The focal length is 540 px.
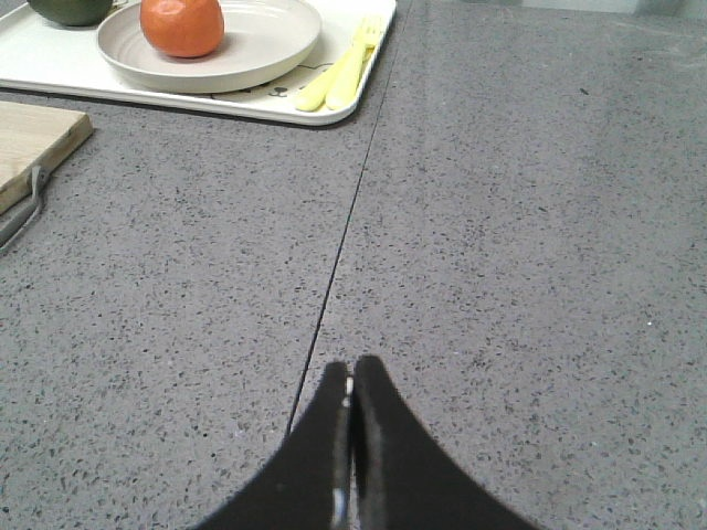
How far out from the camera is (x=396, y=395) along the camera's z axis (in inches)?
3.76

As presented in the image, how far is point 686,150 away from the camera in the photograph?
410 mm

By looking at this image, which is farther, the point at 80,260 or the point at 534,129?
the point at 534,129

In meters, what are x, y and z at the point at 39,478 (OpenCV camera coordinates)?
(-0.133, 0.097, 0.235)

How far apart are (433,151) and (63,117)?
27.7 cm

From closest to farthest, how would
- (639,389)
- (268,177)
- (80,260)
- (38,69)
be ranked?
(639,389)
(80,260)
(268,177)
(38,69)

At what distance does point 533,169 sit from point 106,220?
293 mm

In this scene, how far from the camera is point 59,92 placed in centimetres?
45.8

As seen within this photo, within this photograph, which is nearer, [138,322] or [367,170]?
[138,322]

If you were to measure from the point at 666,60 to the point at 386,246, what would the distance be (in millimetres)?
376

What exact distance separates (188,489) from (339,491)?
0.625 feet

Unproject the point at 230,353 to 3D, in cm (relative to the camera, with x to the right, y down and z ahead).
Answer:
(-6.1, 5.2, 27.9)

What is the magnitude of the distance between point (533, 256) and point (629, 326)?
2.55 inches

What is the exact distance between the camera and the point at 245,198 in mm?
367

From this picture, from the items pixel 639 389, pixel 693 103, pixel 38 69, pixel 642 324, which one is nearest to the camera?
pixel 639 389

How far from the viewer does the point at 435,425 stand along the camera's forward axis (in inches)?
9.94

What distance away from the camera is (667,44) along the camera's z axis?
1.784 feet

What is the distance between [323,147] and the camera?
0.412 m

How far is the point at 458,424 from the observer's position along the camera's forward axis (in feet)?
0.830

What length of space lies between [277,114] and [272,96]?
0.156 ft

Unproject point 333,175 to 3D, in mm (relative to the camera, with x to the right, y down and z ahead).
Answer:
(-12, -55, 386)

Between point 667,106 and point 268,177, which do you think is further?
point 667,106

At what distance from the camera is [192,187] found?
1.234 ft
